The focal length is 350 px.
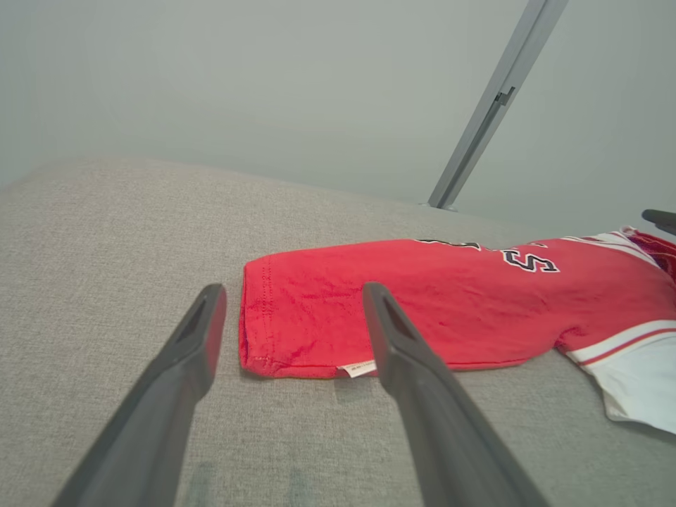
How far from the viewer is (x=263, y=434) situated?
7.25 inches

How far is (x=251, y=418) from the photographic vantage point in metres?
0.19

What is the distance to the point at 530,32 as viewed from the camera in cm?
62.8

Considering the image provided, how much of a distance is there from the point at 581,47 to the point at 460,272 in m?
0.64

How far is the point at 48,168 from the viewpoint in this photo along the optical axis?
0.35 meters

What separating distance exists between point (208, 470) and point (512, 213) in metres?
0.88

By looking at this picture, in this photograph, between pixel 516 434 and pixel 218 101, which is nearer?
pixel 516 434

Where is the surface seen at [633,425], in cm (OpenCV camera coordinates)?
(21.1, 12.4, 26.4)

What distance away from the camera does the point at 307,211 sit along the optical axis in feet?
1.24

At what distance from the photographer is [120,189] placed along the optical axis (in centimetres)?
32.9

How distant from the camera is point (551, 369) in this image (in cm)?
27.9

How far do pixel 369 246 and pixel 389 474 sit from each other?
153mm

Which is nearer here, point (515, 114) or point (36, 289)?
point (36, 289)

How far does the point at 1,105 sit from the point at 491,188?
100.0 cm

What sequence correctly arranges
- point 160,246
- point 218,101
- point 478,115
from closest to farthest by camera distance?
point 160,246, point 218,101, point 478,115

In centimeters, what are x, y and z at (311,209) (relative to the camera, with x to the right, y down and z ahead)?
(-2.9, -4.8, 38.6)

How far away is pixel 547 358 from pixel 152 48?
0.68 metres

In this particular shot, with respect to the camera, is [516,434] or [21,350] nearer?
[21,350]

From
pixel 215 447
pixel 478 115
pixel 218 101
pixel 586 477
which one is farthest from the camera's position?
pixel 478 115

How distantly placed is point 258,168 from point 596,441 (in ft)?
2.10

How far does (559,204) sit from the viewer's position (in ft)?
2.85

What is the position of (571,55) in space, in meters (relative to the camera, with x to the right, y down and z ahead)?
(0.427, -0.363, 0.656)

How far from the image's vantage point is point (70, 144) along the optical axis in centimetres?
61.0
